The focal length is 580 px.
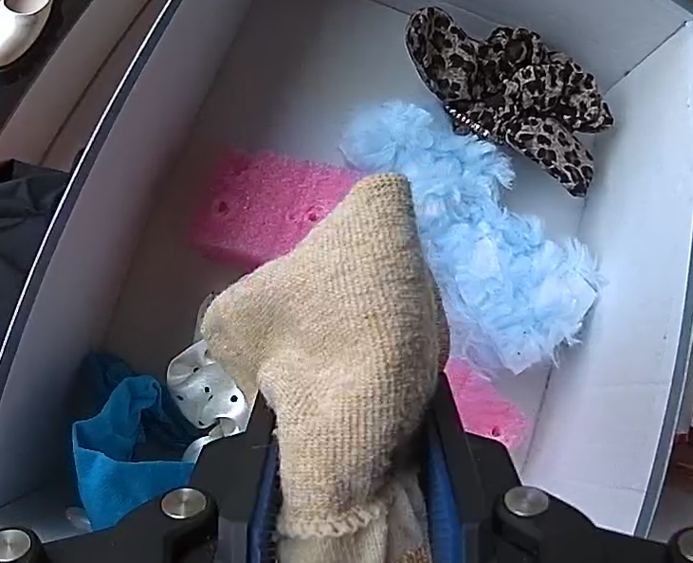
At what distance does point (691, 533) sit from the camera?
0.224 feet

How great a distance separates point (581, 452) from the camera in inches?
8.46

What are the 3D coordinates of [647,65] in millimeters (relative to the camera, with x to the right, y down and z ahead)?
(152, -107, 251)

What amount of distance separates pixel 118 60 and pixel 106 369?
0.74m

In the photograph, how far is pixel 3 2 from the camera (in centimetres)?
56.2

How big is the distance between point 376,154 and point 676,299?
129mm

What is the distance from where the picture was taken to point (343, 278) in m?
0.09

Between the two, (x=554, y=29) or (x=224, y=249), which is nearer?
(x=224, y=249)

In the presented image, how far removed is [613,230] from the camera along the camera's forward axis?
0.814 feet

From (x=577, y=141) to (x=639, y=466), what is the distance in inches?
6.16

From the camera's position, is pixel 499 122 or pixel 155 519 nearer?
pixel 155 519

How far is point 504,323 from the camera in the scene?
0.23 m

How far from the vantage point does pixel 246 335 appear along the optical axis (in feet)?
0.34

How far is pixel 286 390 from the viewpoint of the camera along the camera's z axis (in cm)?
9.3

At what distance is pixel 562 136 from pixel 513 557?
0.733 feet

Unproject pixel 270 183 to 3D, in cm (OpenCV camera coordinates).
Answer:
(-3.0, -3.9, 23.0)

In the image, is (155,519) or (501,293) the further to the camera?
(501,293)

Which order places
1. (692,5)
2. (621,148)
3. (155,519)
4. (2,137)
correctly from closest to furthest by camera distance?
(155,519)
(692,5)
(621,148)
(2,137)

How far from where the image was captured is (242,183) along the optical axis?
0.23m

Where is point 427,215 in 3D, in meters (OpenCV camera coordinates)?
(0.032, -0.026, 0.229)

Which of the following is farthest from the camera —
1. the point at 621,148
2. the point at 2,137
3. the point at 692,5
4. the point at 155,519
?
the point at 2,137

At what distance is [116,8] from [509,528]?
878mm

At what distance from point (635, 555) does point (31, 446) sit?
0.18m
